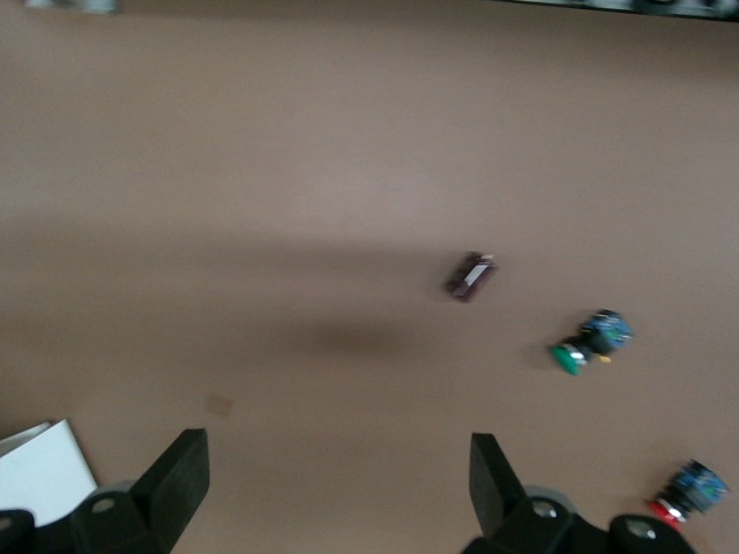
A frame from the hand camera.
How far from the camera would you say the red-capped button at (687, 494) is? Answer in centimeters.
50.3 centimeters

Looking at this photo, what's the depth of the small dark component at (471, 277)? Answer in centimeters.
46.5 centimeters

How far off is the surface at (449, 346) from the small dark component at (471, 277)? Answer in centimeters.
8.8 centimeters

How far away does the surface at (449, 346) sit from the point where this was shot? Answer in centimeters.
50.2 centimeters

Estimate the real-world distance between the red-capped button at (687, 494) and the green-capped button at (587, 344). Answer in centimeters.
21.7 centimeters

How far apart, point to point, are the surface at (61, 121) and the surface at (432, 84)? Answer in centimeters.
39.3 centimeters

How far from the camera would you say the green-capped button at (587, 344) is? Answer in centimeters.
47.8 centimeters

